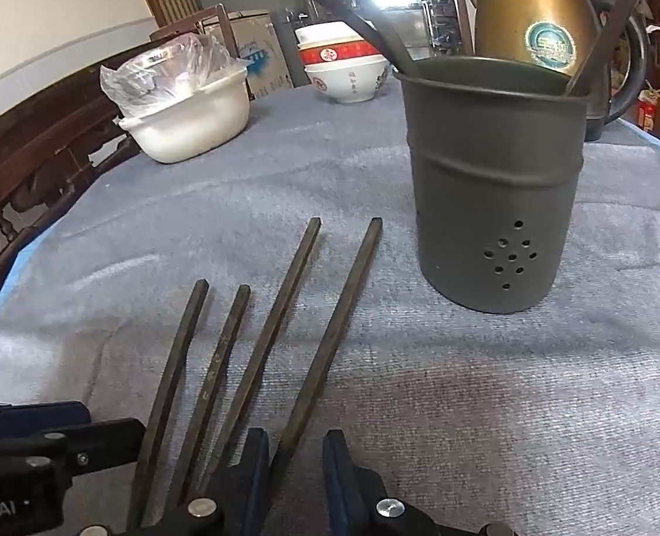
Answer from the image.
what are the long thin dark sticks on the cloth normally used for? picking up food when eating
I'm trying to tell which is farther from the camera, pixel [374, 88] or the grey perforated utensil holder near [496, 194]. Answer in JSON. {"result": "pixel [374, 88]"}
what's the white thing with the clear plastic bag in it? It's a white bowl or basin.
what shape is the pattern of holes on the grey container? The small round holes are grouped in a roughly hexagonal cluster.
